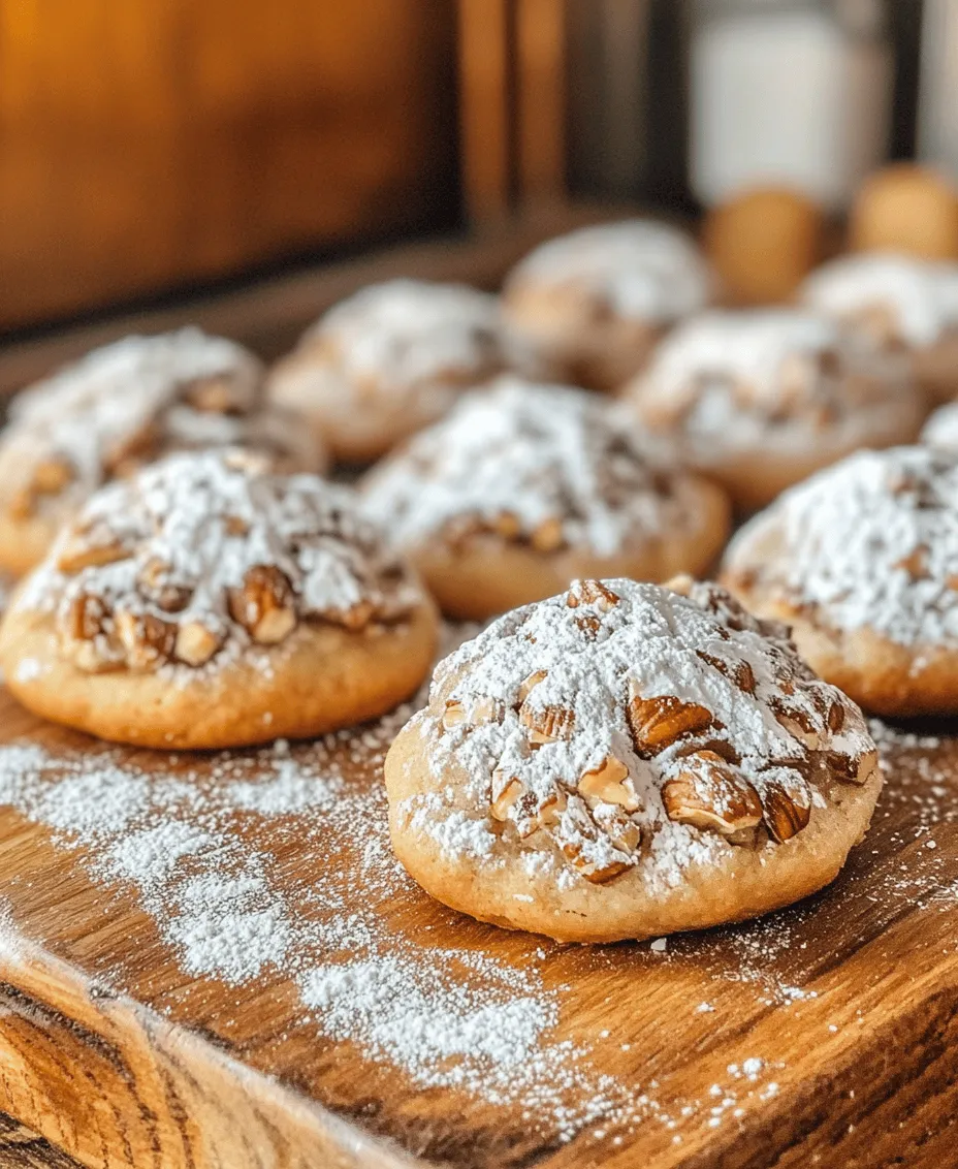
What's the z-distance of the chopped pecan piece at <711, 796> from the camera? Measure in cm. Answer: 31.7
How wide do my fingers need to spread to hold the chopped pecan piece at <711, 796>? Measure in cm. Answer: 1.0
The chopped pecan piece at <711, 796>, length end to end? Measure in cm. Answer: 1.4
